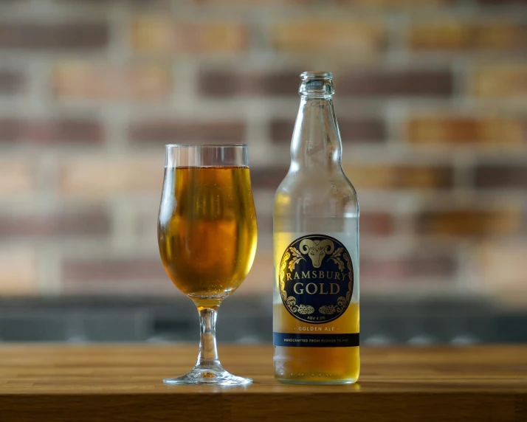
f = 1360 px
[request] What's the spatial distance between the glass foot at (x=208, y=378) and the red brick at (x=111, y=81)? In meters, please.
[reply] 0.950 meters.
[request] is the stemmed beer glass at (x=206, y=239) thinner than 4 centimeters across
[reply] No.
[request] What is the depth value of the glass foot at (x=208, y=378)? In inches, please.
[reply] 48.2 inches.
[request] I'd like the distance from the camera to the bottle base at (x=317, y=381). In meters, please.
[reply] 1.210 meters.
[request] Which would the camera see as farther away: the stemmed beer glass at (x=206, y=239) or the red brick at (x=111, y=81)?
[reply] The red brick.
